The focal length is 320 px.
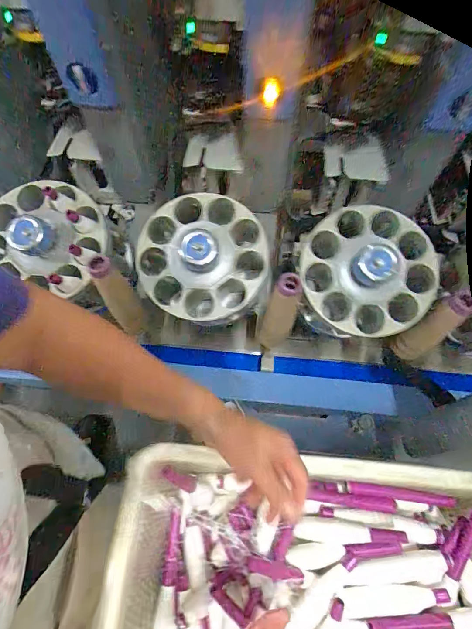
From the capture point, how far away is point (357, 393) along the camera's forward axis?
1044 mm

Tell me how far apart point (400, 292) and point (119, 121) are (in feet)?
1.964

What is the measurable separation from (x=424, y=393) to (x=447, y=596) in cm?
57.9

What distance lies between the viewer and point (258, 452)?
1.120 feet

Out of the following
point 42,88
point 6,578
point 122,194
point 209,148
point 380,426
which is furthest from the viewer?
point 380,426

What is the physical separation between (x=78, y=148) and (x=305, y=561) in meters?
0.923

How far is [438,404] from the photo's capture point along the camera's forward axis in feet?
3.135

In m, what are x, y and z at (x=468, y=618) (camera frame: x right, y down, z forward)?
(0.367, 0.479, 0.507)

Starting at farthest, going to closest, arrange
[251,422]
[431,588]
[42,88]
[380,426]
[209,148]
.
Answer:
[380,426] > [209,148] > [42,88] > [431,588] > [251,422]

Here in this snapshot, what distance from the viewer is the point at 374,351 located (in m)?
1.088

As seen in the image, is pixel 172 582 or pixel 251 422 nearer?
pixel 251 422

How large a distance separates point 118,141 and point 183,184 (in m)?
0.178

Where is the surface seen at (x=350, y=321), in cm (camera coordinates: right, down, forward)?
(20.8, 1.2, 58.4)

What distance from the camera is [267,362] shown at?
105.9 cm

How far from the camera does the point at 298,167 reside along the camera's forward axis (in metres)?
0.735

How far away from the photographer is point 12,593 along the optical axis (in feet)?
0.737

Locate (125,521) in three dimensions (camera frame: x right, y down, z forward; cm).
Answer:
(-14.4, 27.0, 42.0)

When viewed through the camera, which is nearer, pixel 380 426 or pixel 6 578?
pixel 6 578

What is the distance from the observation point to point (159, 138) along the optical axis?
62.8 cm

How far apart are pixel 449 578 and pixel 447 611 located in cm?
4.6

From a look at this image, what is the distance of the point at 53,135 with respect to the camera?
0.684 m

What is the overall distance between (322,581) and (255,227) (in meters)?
0.629

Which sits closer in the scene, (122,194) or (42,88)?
(42,88)
